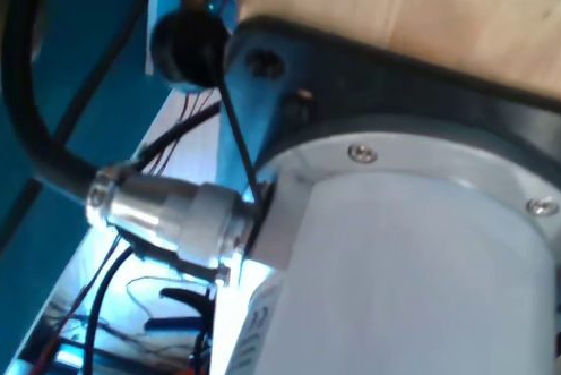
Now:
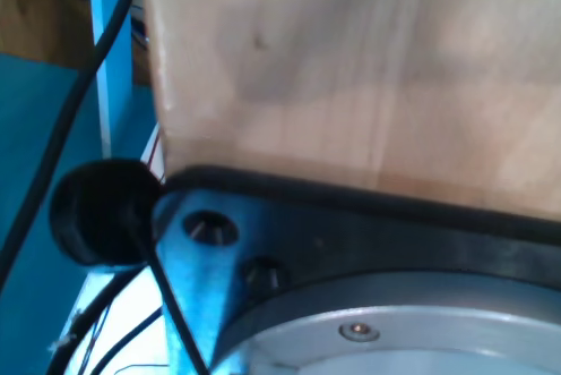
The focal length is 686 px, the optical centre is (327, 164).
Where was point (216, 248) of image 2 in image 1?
[267, 81]
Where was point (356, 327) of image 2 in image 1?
[361, 149]
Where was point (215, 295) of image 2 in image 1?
[261, 119]
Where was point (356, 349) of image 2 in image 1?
[359, 169]
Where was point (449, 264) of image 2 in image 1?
[432, 109]
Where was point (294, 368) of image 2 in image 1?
[311, 183]
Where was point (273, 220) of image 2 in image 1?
[311, 62]
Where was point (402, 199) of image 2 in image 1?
[405, 58]
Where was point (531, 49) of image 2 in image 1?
out of view
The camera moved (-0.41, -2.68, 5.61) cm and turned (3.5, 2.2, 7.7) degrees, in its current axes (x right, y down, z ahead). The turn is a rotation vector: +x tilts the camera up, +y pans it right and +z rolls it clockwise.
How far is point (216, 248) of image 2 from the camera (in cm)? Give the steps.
In image 1: (267, 81)
Lens distortion: small
Corrected for the turn = (267, 81) rotated by (-3.5, -2.2, -7.7) degrees = (233, 133)
Disparity in y = 133 - 248 = -115 px
Pixels from centre = 133 - 164 = -31 px
Depth = (focal length · move down - pixels from centre · move ahead) / disparity = (686 · (-2.68) - (-31) · 5.61) / (-115) = (-1838.48 - (-173.91)) / (-115) = -1664.57 / (-115) = 14.5 cm
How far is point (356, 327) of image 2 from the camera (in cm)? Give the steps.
In image 1: (361, 149)
Lens distortion: small
Corrected for the turn = (361, 149) rotated by (-3.5, -2.2, -7.7) degrees = (335, 188)
Disparity in y = 188 - 327 = -139 px
Pixels from centre = 188 - 164 = 24 px
Depth = (focal length · move down - pixels from centre · move ahead) / disparity = (686 · (-2.68) - 24 · 5.61) / (-139) = (-1838.48 - 134.64) / (-139) = -1973.12 / (-139) = 14.2 cm
